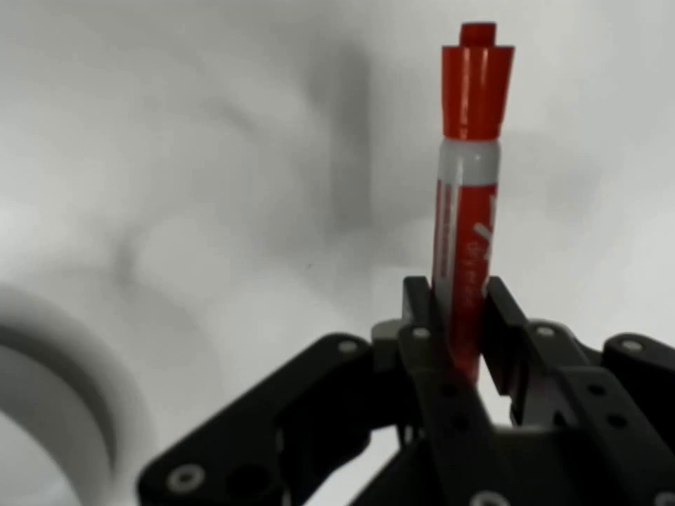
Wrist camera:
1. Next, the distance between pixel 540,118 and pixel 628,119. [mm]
~39 millimeters
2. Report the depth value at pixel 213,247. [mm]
Estimated at 258 millimeters.
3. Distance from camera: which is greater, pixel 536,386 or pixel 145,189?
pixel 145,189
